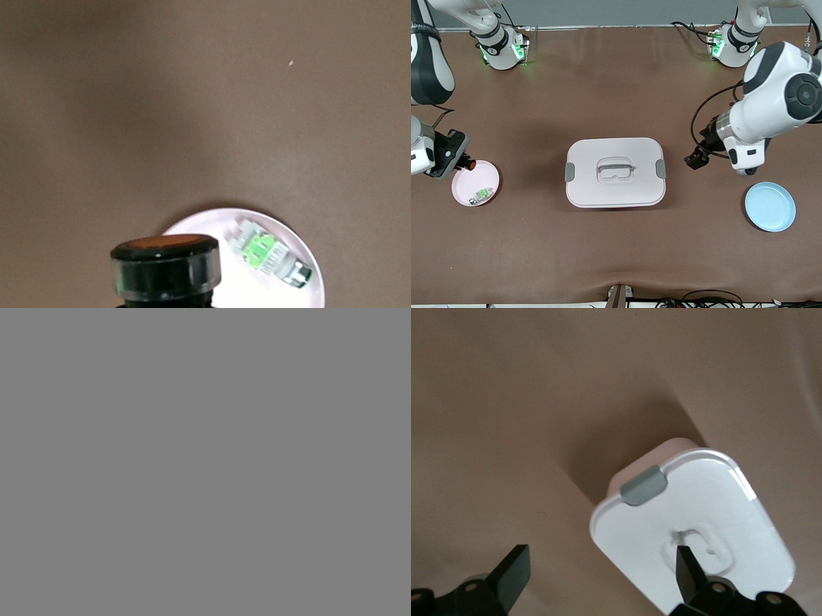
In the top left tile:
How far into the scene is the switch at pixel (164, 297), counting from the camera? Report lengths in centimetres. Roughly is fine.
12 centimetres
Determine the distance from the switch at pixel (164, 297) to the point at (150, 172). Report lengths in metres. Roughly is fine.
0.30 metres
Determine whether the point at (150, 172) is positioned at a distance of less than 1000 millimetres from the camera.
Yes
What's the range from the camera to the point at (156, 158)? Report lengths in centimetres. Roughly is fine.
42 centimetres
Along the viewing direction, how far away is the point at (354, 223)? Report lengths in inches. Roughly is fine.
16 inches
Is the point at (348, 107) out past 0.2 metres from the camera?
Yes
